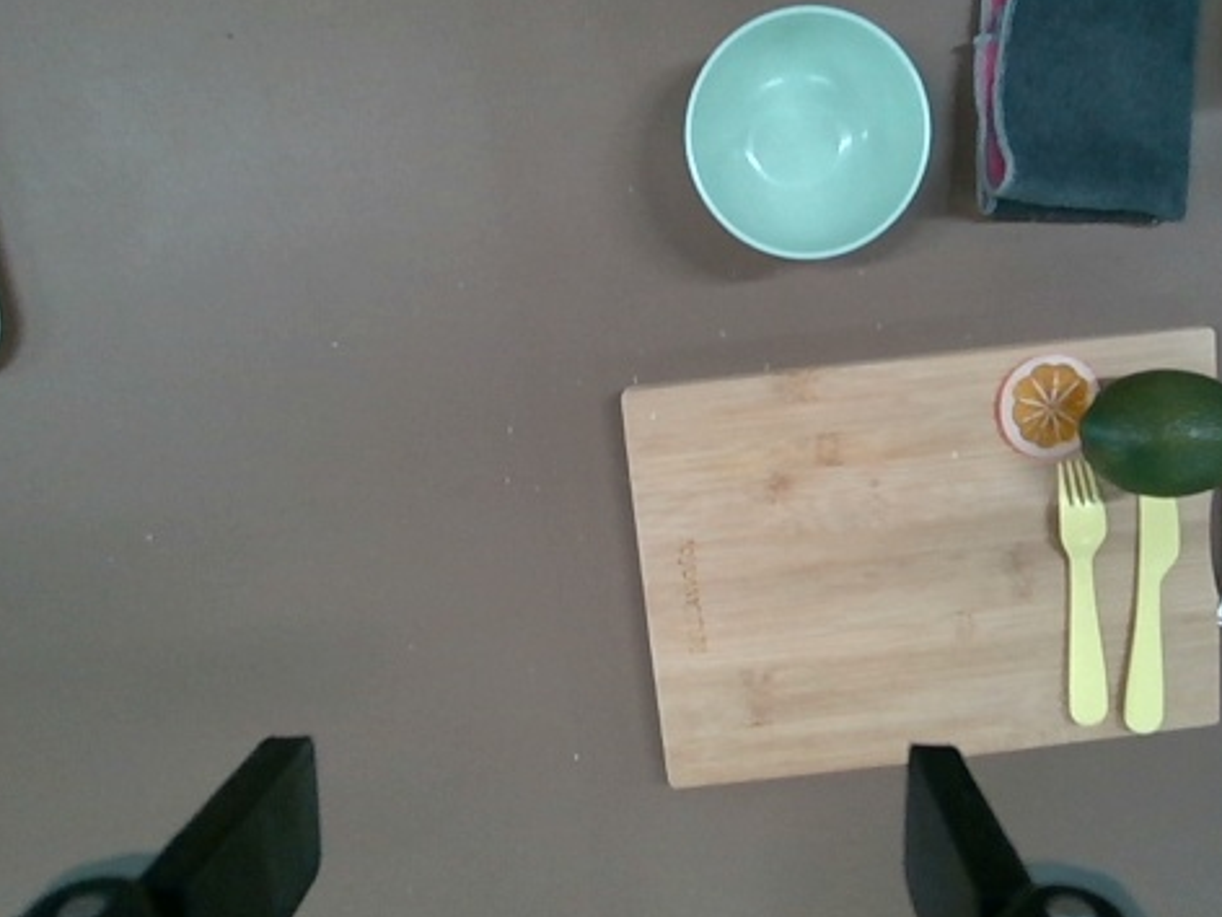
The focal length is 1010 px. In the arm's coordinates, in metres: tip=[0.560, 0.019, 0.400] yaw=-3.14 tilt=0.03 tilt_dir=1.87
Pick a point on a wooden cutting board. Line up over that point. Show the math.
Wooden cutting board: pixel (855, 568)
Spot straight below the gripper: (654, 413)
Gap right in the image ≈ 0.112 m
Gap up in the image ≈ -0.090 m
Image right, in the arm's axes = (cos(yaw), sin(yaw)) = (cos(-3.14), sin(-3.14)) = (-1.000, -0.002)
Image up, in the arm's axes = (-sin(yaw), cos(yaw)) = (0.002, -1.000)
Move = gap right × image right + gap up × image up = 0.112 × (-1.000, -0.002) + (-0.090) × (0.002, -1.000) = (-0.112, 0.090) m
Goal = tip + move = (0.560, 0.019) + (-0.112, 0.090) = (0.448, 0.109) m
Length of the move = √((-0.112)² + 0.090²) = 0.144 m
Lined up before the move (within 0.02 m)? 0.144 ≥ 0.02, so no
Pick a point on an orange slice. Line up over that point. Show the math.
Orange slice: pixel (1047, 397)
Spot straight below the gripper: (654, 413)
Gap right in the image ≈ 0.214 m
Gap up in the image ≈ 0.007 m
Image right, in the arm's axes = (cos(yaw), sin(yaw)) = (cos(-3.14), sin(-3.14)) = (-1.000, -0.002)
Image up, in the arm's axes = (-sin(yaw), cos(yaw)) = (0.002, -1.000)
Move = gap right × image right + gap up × image up = 0.214 × (-1.000, -0.002) + 0.007 × (0.002, -1.000) = (-0.214, -0.007) m
Goal = tip + move = (0.560, 0.019) + (-0.214, -0.007) = (0.346, 0.012) m
Length of the move = √((-0.214)² + (-0.007)²) = 0.214 m
Lined up before the move (within 0.02 m)? 0.214 ≥ 0.02, so no
